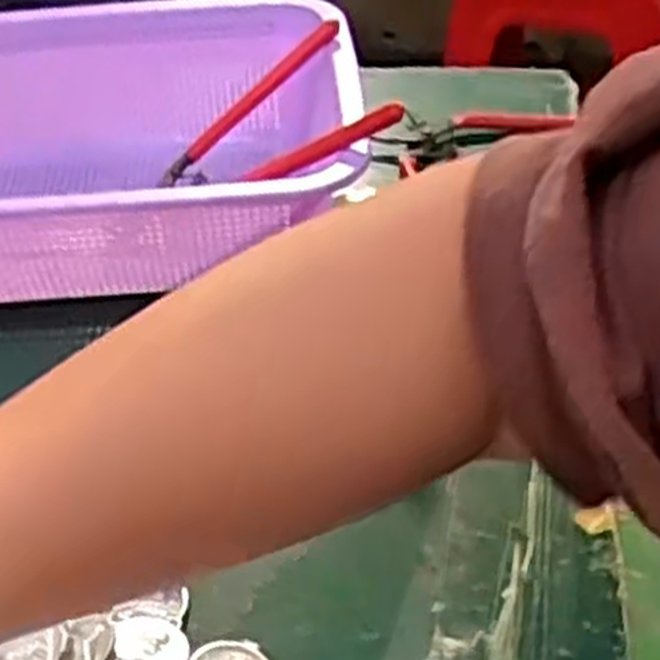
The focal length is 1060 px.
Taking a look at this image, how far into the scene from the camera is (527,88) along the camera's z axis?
669 mm

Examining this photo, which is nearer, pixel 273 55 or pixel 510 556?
pixel 510 556

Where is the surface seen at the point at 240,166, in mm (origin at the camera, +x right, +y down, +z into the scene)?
(-51, -92, 610)

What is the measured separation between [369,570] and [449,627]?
37mm

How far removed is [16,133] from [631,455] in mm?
438

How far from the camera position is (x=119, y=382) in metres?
0.27

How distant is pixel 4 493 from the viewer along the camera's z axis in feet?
0.81

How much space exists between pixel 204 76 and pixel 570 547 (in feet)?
1.12

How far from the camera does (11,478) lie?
0.808 ft

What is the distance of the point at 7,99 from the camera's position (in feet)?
1.92

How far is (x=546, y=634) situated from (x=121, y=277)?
246 millimetres

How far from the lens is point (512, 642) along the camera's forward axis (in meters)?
0.36

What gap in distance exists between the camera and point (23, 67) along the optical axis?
1.906 ft

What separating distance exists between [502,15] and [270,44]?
118.1 cm

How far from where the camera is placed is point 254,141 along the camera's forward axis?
0.60 meters

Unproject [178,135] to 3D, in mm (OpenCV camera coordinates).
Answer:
(-86, -110, 611)

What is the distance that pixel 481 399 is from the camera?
291 mm

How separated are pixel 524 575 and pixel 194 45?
34.8 cm

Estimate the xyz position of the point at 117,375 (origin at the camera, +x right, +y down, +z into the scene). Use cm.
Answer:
(-5.4, 1.2, 26.6)
